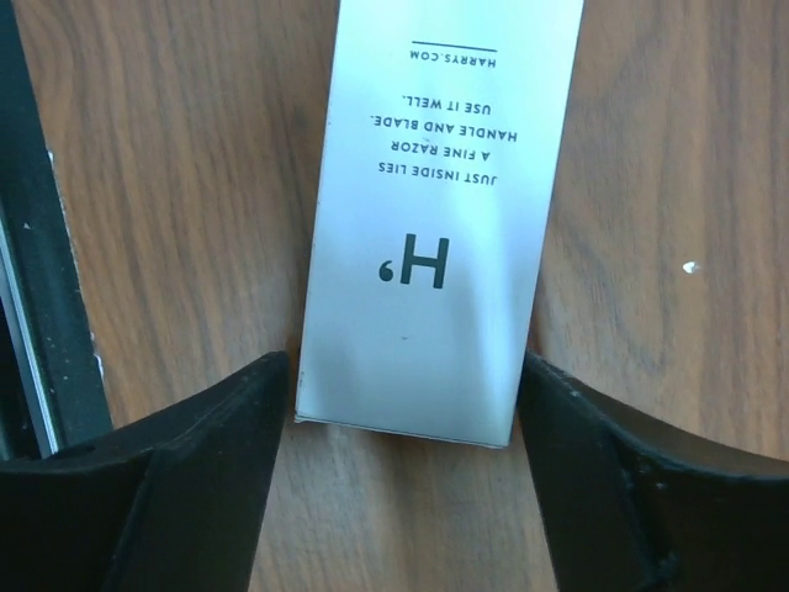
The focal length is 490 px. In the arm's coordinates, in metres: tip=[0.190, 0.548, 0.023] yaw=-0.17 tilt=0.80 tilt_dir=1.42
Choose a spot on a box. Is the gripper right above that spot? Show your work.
Box: at (448, 98)
Spot straight below the gripper: (399, 361)
Gap right in the picture ~ 0.013 m
Gap up in the picture ~ 0.068 m
Picture right, in the arm's axes = (cos(yaw), sin(yaw)) = (cos(-0.17), sin(-0.17)) = (0.986, -0.169)
Picture up, in the arm's axes = (-sin(yaw), cos(yaw)) = (0.169, 0.986)
Move = gap right * picture right + gap up * picture up = 0.013 * (0.986, -0.169) + 0.068 * (0.169, 0.986) = (0.024, 0.065) m
New position = tip + move = (0.190, 0.548) + (0.024, 0.065) = (0.214, 0.613) m
Distance to move = sqrt(0.024**2 + 0.065**2) = 0.069 m
Lined up (within 0.02 m)? 0.069 >= 0.02, so no
